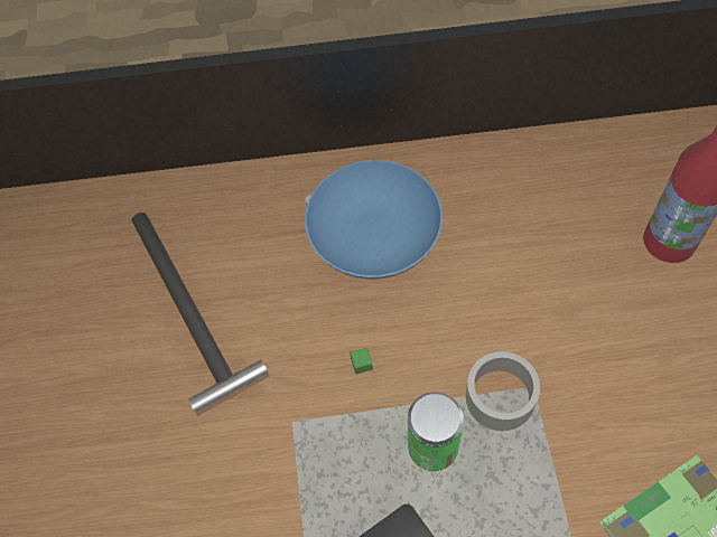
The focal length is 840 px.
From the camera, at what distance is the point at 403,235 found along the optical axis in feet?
4.08

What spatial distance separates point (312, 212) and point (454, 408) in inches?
15.31

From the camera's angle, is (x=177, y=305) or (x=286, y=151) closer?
(x=177, y=305)

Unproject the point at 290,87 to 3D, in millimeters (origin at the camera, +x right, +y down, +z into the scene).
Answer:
(-97, -259, 1195)

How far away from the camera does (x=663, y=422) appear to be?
1093 mm

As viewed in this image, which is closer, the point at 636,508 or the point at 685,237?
the point at 636,508

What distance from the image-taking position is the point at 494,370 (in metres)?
1.14

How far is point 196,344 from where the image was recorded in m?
1.17

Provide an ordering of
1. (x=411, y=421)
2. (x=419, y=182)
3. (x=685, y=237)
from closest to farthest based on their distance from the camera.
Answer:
(x=411, y=421), (x=685, y=237), (x=419, y=182)

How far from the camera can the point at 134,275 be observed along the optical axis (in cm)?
124.3

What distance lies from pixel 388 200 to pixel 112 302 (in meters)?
0.44

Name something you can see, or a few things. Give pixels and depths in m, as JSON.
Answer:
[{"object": "bowl", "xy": [373, 219], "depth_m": 1.262}, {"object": "can", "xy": [434, 431], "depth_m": 0.978}, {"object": "block", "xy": [361, 360], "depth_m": 1.131}]

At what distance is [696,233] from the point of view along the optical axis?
1130 mm

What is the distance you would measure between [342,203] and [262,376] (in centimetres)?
29.7

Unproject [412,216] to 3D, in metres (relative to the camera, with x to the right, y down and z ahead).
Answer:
(0.081, -0.078, 1.252)

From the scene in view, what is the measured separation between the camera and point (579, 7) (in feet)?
7.85

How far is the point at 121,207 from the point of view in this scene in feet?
4.28

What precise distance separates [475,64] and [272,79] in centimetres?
28.9
